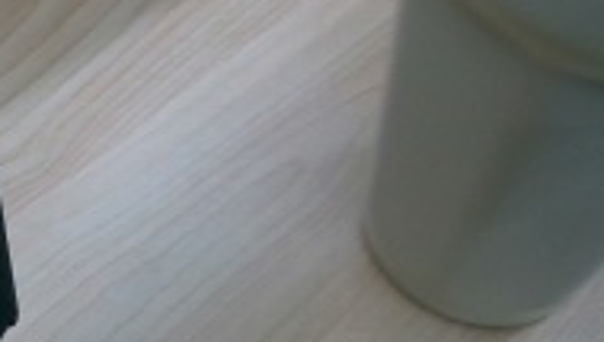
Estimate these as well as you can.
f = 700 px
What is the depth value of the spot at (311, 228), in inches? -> That's 8.2 inches.
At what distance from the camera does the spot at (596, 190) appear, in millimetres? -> Roughly 133 millimetres from the viewpoint.
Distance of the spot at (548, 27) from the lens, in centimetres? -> Looks like 9.9 centimetres.
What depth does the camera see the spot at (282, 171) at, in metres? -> It's about 0.219 metres away.
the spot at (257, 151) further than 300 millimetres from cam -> nope
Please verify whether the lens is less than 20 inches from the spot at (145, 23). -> yep
